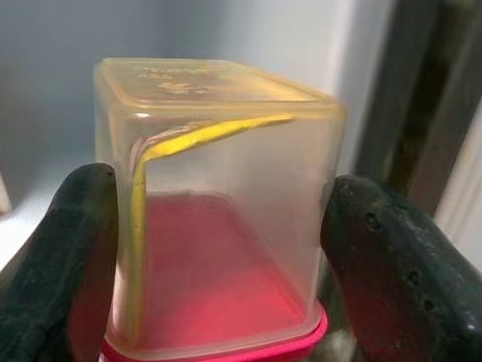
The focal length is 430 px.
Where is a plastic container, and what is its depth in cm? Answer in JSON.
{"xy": [231, 210], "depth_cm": 9.4}
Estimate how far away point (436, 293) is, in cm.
6.1
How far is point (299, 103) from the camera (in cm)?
9.8
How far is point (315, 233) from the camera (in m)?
0.10
